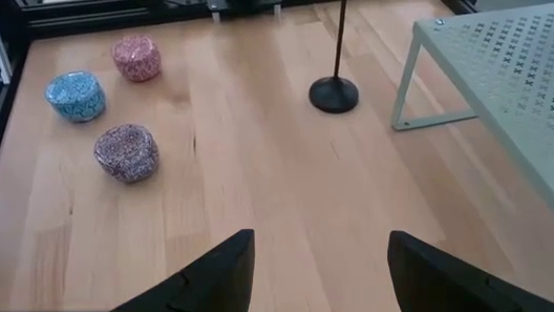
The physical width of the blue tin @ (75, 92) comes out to 58 mm.
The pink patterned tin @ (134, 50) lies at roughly 465 mm from the camera.
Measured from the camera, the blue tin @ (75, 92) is 417 mm away.
